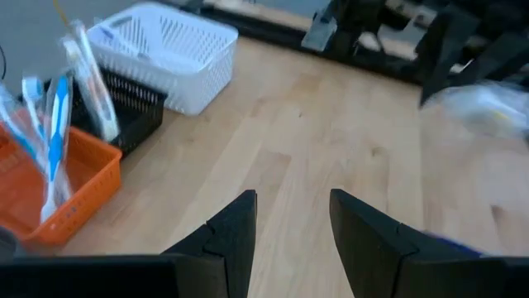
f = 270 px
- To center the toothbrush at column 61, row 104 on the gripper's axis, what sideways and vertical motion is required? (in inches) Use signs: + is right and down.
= -9.8, -0.1
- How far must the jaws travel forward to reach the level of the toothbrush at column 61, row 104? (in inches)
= 8.3
